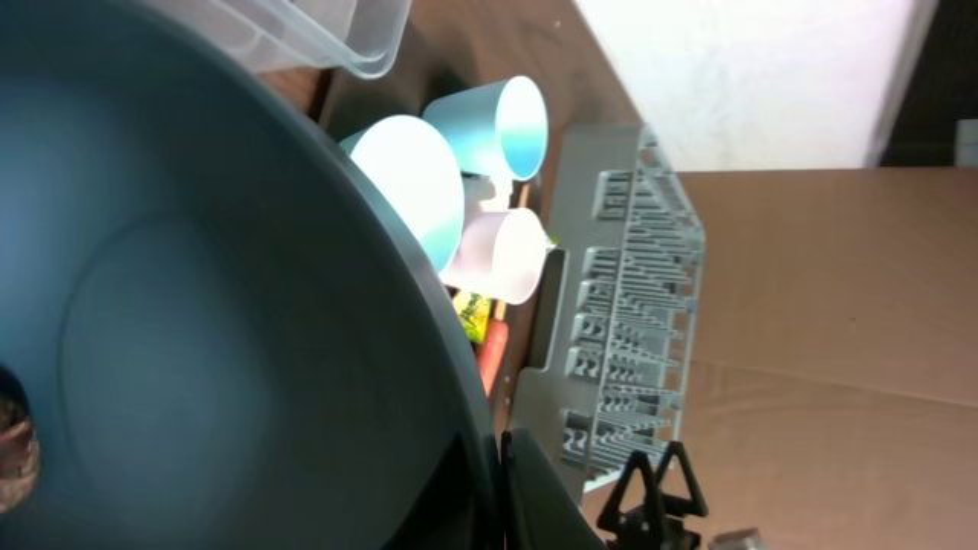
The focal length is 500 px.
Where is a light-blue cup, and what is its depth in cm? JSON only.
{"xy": [491, 116], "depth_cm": 35.2}
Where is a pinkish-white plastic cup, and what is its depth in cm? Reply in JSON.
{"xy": [494, 269], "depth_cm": 36.9}
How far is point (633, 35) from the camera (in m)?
0.673
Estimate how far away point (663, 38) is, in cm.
67.1
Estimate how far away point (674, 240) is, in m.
0.849
